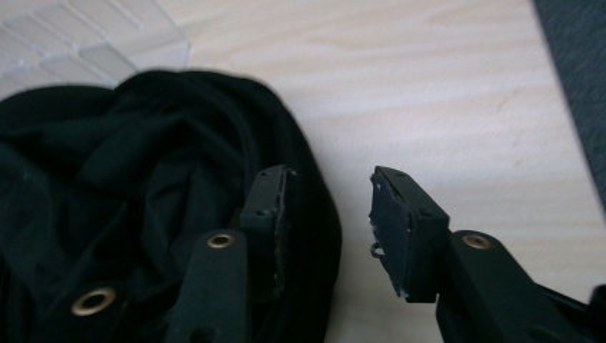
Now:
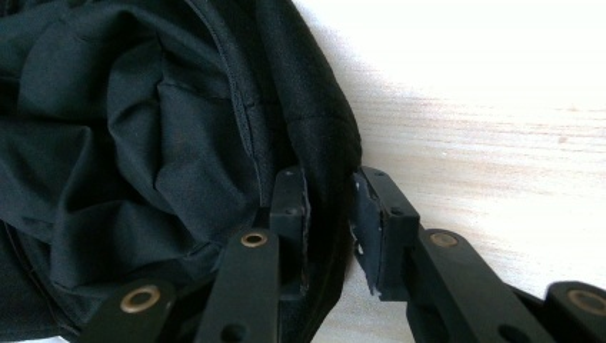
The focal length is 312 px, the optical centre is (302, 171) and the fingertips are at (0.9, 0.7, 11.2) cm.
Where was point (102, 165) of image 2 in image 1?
[126, 235]
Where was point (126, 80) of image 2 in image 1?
[168, 170]
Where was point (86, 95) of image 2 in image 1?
[131, 178]
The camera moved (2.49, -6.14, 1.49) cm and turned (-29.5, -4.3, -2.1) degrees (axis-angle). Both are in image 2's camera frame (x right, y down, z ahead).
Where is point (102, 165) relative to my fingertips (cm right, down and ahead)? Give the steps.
In image 1: (126, 235)
Lens distortion: small
Without the rotation = (126, 235) rotated by (29.5, 4.3, 2.1) degrees = (151, 65)
Disparity in y = 65 − 165 = -100 px
Pixels from centre = 65 − 171 = -106 px
Depth = (focal length × move down − pixels from centre × move ahead) ÷ disparity = (312 × (-6.14) − (-106) × 1.49) ÷ (-100) = (-1915.68 − (-157.94)) ÷ (-100) = -1757.74 ÷ (-100) = 17.6 cm
Right of the camera = (x − centre x) × depth ÷ focal length = (102 − 302) × 17.6 ÷ 312 = -11.3 cm
Down from the camera = (y − centre y) × depth ÷ focal length = (165 − 171) × 17.6 ÷ 312 = -0.3 cm
Offset = (right, down, depth) − fingertips = (-11.3, -0.3, 17.6) − (0.9, 0.7, 11.2) = (-12.2, -1.0, 6.4) cm
Would the fingertips close on that exact spot? no
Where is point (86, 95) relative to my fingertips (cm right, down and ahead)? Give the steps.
In image 1: (131, 178)
Lens distortion: small
Without the rotation = (131, 178) rotated by (29.5, 4.3, 2.1) degrees = (143, 0)
Disparity in y = 0 − 95 = -95 px
Pixels from centre = 0 − 171 = -171 px
Depth = (focal length × move down − pixels from centre × move ahead) ÷ disparity = (312 × (-6.14) − (-171) × 1.49) ÷ (-95) = (-1915.68 − (-254.79)) ÷ (-95) = -1660.89 ÷ (-95) = 17.5 cm
Right of the camera ≈ -12.3 cm
Down from the camera ≈ -4.3 cm
Offset = (right, down, depth) − fingertips = (-12.3, -4.3, 17.5) − (0.9, 0.7, 11.2) = (-13.2, -5.0, 6.3) cm
Would the fingertips close on that exact spot? no
